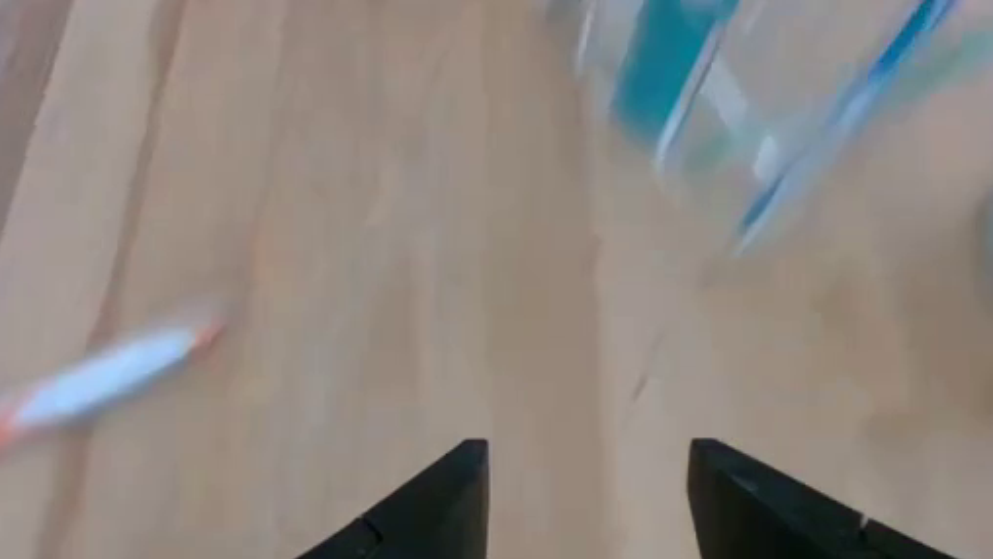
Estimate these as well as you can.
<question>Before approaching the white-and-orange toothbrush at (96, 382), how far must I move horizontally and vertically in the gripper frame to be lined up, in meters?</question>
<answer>left by 0.162 meters; down by 0.030 meters</answer>
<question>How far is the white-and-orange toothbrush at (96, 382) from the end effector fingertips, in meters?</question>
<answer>0.196 meters</answer>
